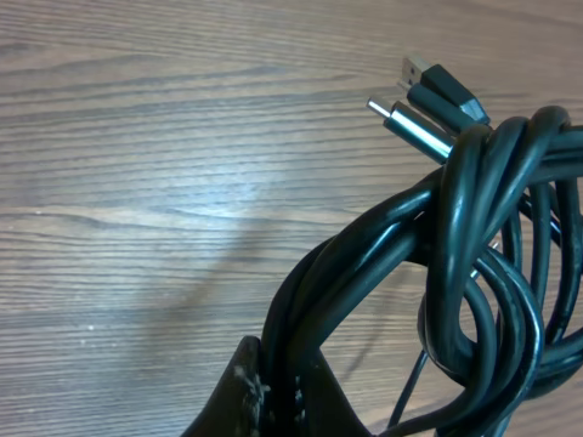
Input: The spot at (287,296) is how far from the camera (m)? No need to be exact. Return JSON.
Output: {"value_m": 0.08}
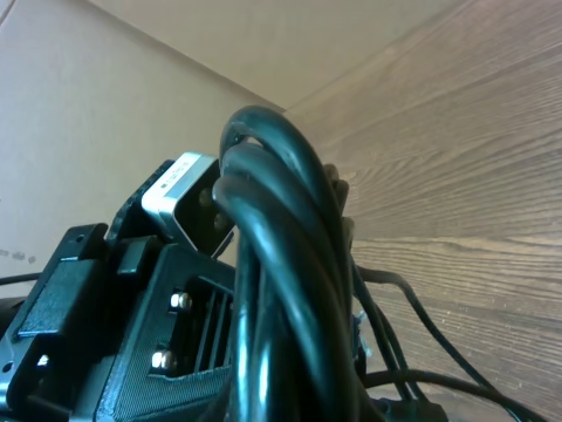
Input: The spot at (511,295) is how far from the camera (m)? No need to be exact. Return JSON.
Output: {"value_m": 0.34}
